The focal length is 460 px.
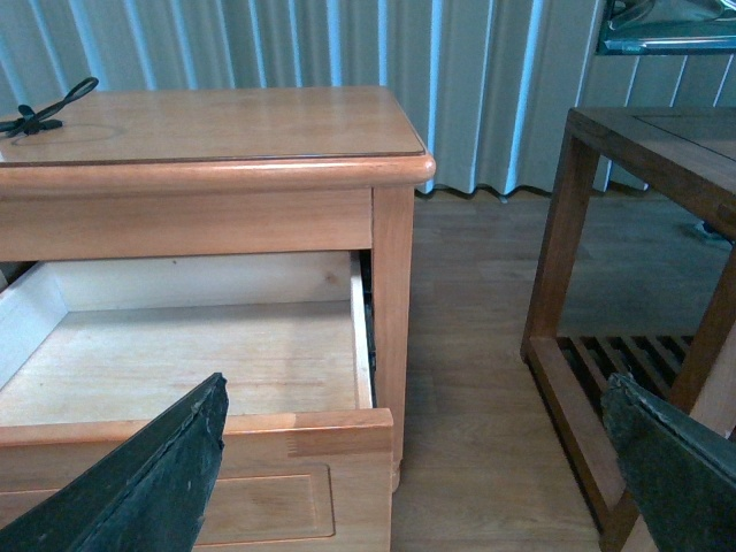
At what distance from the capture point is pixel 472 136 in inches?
61.31

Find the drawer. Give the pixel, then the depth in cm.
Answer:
[335,431], 26.1 cm

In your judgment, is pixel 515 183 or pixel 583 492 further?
pixel 515 183

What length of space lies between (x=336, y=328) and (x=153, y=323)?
0.21 m

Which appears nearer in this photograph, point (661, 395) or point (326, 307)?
point (326, 307)

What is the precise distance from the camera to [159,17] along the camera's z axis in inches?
50.58

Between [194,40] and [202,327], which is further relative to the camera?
[194,40]

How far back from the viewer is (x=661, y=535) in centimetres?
8.1

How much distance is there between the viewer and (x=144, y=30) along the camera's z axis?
1.30m

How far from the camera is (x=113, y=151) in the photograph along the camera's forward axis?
405 mm

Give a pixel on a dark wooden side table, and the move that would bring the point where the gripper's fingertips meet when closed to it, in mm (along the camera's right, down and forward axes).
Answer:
(644, 128), offset (334, -213, 462)

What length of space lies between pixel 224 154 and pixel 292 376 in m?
0.21

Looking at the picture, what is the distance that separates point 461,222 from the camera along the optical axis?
1.48 m

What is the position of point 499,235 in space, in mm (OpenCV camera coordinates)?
(400, -141, 1398)

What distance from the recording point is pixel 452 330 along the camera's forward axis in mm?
989

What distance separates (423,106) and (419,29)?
227 mm

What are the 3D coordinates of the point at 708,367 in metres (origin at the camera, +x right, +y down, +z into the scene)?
(0.293, 0.074, 0.390)

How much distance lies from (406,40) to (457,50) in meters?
0.16

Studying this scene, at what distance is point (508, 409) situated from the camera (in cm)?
79.3
